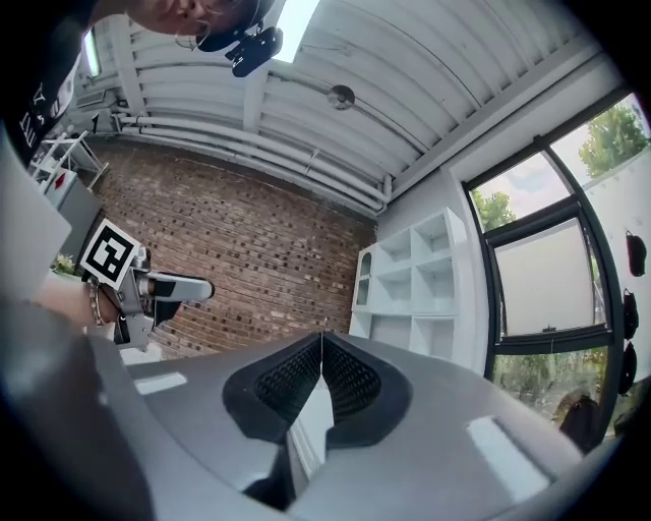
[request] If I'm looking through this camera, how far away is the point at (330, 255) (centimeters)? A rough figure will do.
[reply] 166
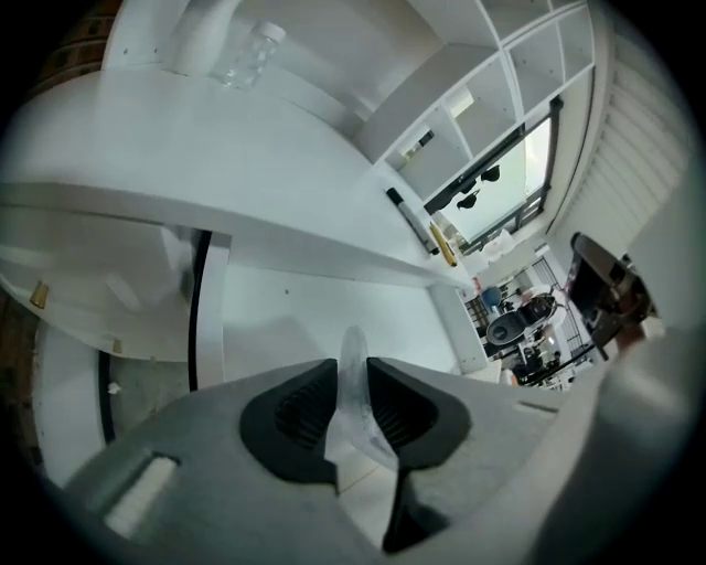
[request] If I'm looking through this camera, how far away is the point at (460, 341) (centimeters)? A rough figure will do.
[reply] 42
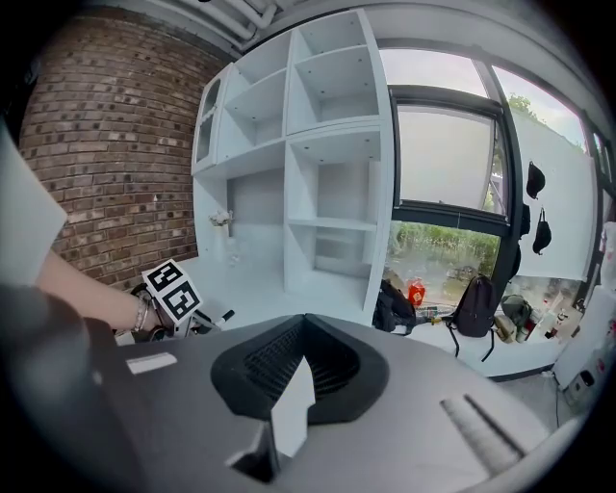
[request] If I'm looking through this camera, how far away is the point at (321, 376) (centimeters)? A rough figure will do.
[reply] 8
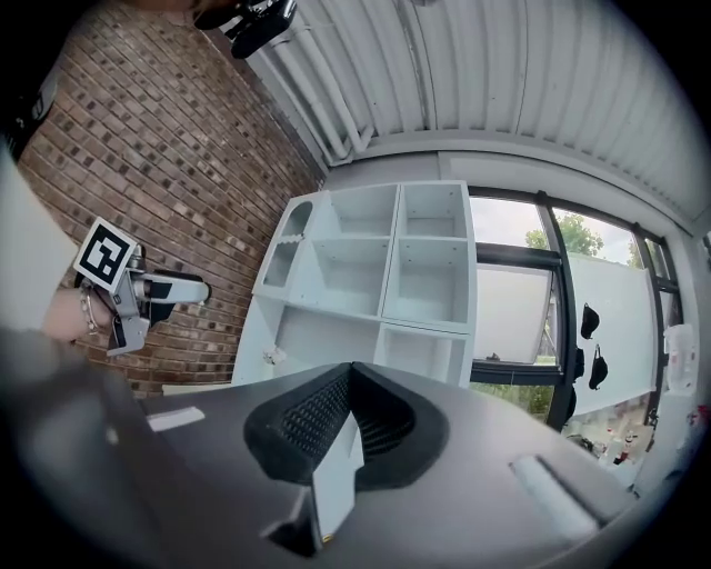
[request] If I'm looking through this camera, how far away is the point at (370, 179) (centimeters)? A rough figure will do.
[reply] 130
